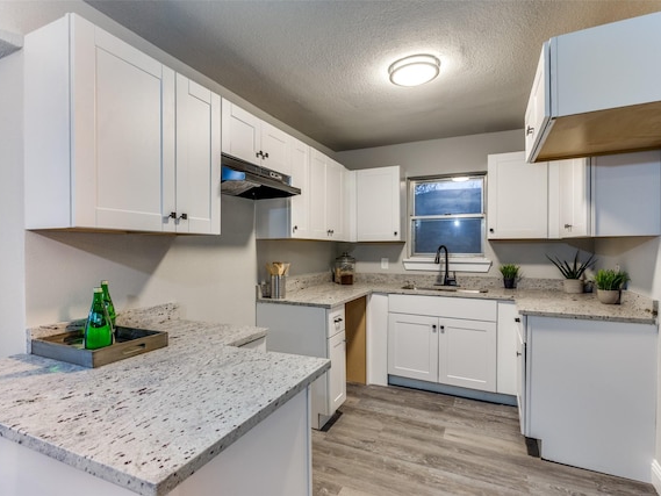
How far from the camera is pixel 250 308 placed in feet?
8.67

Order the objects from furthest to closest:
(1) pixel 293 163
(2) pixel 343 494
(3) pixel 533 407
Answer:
(1) pixel 293 163 → (3) pixel 533 407 → (2) pixel 343 494

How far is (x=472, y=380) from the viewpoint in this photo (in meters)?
2.97

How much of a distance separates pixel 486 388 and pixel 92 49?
3335 millimetres

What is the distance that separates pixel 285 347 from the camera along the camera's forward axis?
261 centimetres

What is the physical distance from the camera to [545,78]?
1528 millimetres

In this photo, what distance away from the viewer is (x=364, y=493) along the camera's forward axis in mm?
1843

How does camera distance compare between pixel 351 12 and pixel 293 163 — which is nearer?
pixel 351 12

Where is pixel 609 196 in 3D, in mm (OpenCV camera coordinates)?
(1653, -304, 2131)

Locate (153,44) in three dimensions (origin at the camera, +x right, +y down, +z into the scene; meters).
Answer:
(-1.00, -1.15, 1.92)

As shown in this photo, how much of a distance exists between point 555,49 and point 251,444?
189 centimetres

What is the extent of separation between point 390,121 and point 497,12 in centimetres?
148

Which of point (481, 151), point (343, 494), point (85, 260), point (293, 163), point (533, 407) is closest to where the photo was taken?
point (85, 260)

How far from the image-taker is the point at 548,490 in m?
1.89

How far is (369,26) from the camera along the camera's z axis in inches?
71.1

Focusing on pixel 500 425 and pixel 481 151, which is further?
pixel 481 151

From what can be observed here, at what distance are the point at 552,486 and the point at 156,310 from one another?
2.35m

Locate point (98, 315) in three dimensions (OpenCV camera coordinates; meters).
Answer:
(-0.88, 0.26, 1.28)

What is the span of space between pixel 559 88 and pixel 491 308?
1869 mm

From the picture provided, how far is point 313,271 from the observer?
141 inches

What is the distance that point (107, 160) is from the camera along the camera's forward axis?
1287 millimetres

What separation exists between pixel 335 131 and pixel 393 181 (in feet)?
2.56
